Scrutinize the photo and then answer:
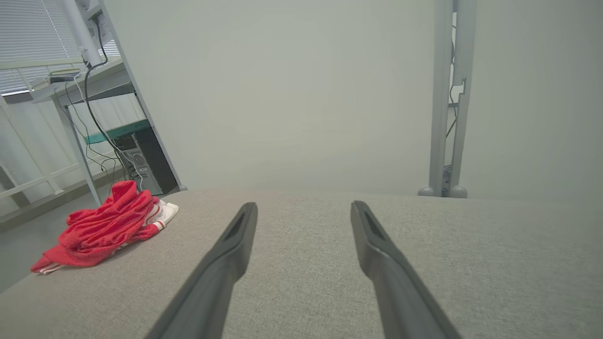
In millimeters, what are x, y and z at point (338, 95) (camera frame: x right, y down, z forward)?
(98, -192, 610)

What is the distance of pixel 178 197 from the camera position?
1.799 feet

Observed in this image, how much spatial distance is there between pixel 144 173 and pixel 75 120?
472mm

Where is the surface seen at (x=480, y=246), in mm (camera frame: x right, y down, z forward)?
(188, 82, 239)

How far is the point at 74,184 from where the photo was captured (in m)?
1.82

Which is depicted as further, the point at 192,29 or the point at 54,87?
the point at 54,87

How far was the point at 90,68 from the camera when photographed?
921 millimetres

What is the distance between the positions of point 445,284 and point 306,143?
1.775ft

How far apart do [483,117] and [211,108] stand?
2.502 ft

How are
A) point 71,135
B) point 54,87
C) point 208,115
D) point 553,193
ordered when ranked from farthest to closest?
point 71,135, point 54,87, point 208,115, point 553,193

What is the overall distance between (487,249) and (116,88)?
1.32 m

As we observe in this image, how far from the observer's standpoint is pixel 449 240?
0.26 meters

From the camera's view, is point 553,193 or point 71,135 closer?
point 553,193

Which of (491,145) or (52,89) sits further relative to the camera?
(52,89)

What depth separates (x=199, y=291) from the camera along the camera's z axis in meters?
0.06

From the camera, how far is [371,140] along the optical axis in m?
0.63

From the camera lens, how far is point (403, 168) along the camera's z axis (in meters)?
0.62

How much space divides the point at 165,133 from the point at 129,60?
280mm

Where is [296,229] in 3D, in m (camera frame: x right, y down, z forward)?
(-0.007, 0.084, 0.327)

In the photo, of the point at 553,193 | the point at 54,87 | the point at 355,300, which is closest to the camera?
the point at 355,300

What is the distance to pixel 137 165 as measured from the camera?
1.44 metres

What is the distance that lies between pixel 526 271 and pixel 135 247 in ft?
1.62

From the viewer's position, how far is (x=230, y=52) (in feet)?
2.19
